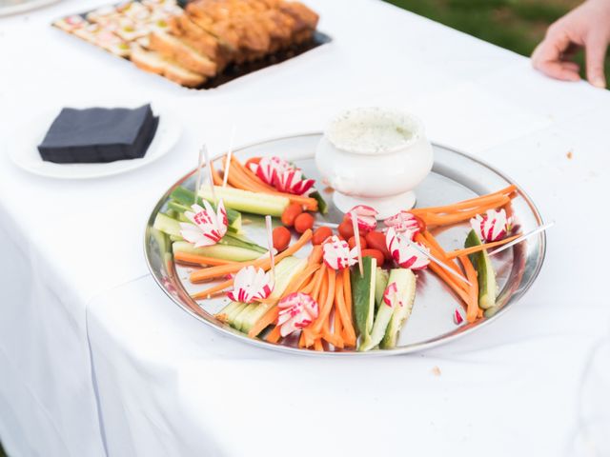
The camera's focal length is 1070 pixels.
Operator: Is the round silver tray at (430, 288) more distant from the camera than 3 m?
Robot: nope
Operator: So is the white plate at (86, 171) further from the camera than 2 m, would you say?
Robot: nope
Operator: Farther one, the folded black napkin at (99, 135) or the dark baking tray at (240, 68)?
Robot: dark baking tray
